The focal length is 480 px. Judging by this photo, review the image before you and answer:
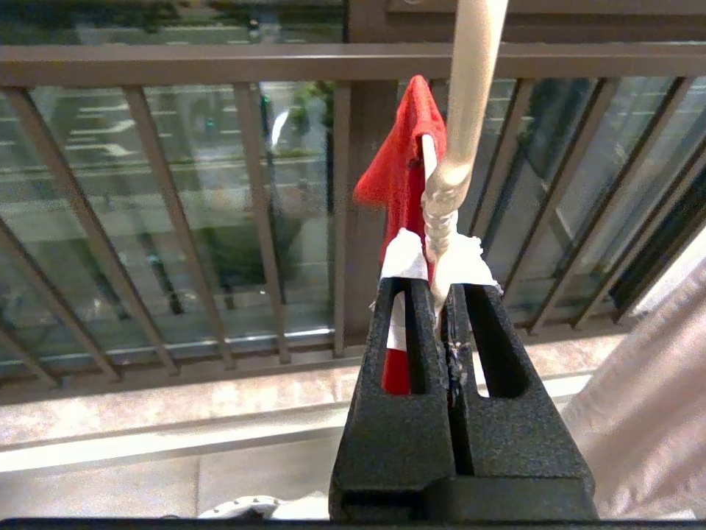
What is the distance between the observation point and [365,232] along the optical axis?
0.856 metres

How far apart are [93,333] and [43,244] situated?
286mm

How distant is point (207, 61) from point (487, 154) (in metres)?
0.447

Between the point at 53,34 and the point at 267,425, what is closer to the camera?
the point at 53,34

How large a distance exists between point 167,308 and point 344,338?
381mm

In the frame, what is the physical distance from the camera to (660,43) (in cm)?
60.6

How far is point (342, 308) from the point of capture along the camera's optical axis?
3.354 ft

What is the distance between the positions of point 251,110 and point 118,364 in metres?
0.783

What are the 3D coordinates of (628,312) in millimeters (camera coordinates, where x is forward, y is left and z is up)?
(1213, -741, -128)

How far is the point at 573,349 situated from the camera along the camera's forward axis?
119.8cm

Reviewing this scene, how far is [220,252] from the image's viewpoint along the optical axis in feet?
2.916

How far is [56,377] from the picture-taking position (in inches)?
45.38

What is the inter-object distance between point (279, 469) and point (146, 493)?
36.3cm

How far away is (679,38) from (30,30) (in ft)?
2.682

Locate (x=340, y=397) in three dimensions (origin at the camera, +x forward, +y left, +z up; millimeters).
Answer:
(1117, 27, -310)

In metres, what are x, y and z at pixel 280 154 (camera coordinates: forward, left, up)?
(0.717, 0.105, 0.164)

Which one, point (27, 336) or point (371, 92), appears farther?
point (27, 336)

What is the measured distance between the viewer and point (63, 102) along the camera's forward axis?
620 millimetres

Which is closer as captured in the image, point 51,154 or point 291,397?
point 51,154

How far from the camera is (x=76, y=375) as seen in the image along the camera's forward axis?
1.165 meters

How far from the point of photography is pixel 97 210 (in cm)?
77.0
